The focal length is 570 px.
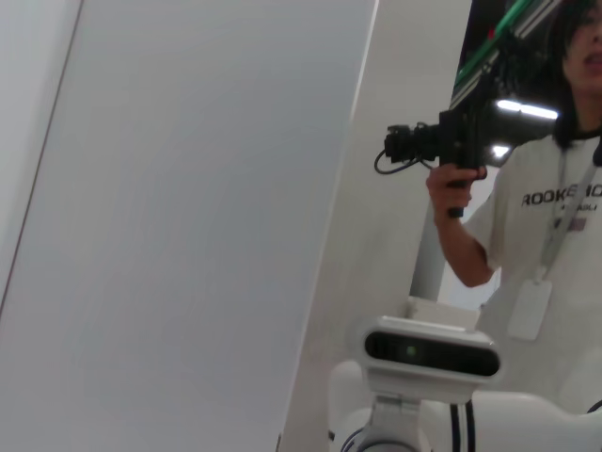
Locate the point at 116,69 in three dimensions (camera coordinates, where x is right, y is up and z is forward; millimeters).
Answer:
(-235, 210, 761)

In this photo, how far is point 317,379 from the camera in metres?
1.71

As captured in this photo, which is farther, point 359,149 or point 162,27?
point 359,149

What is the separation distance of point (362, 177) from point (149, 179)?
108.2 centimetres

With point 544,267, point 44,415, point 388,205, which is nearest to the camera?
point 44,415

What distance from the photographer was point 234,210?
0.75 meters

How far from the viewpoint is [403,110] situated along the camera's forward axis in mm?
1769

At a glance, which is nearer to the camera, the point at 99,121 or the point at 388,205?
the point at 99,121

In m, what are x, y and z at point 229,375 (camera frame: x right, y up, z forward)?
(-0.085, -0.189, 0.742)

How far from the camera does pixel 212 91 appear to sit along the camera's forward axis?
29.92 inches

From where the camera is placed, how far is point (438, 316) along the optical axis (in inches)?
66.54

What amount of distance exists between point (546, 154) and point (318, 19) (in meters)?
0.49

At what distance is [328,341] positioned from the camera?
1.72 meters

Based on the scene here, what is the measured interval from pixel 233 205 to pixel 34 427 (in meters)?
0.38

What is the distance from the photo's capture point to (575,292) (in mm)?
868

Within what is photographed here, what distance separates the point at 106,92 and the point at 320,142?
11.34 inches

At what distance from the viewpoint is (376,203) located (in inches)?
68.84

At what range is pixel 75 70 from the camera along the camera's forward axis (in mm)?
760

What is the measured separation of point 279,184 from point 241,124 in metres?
0.09

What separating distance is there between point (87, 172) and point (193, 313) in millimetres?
229

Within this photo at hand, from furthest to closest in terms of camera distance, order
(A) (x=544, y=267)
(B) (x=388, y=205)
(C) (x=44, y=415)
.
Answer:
(B) (x=388, y=205)
(A) (x=544, y=267)
(C) (x=44, y=415)

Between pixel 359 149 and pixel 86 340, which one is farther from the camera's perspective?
pixel 359 149

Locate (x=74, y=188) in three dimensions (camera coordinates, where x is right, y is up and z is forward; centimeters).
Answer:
(-28.6, 5.2, 75.0)
